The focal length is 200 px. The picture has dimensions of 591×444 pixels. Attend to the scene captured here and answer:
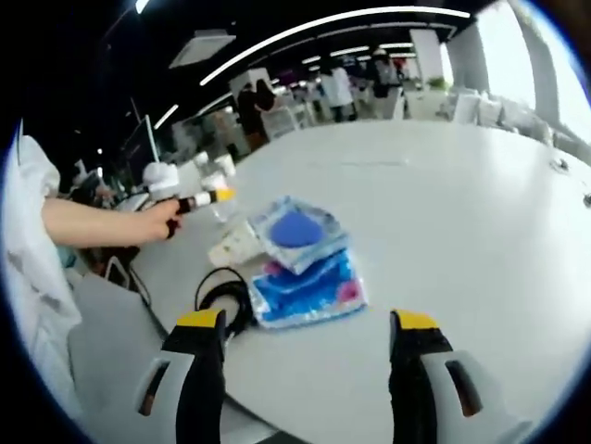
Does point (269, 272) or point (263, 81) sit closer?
point (269, 272)

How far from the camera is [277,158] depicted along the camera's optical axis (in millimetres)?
773

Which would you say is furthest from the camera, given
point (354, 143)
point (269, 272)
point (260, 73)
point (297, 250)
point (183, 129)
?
point (183, 129)

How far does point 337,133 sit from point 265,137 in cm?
273.6

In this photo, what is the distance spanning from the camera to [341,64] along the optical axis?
90.15 inches

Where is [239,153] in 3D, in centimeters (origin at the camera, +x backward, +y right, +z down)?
(-440.6, -136.2, -165.6)

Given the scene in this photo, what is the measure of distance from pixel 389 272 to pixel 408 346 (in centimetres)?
18.1

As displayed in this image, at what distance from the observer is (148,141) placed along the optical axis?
496mm

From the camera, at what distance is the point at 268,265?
0.289 m

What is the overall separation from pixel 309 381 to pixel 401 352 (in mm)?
147

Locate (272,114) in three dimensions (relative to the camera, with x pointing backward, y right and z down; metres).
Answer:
(-2.651, -0.359, -1.634)

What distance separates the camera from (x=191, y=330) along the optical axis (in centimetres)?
7.7

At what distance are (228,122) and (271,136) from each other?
223.2 centimetres

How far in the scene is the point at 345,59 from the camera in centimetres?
232.3

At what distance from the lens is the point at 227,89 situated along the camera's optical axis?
391.8 cm

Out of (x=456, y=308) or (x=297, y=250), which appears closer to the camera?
(x=456, y=308)

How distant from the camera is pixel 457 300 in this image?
15.8 centimetres
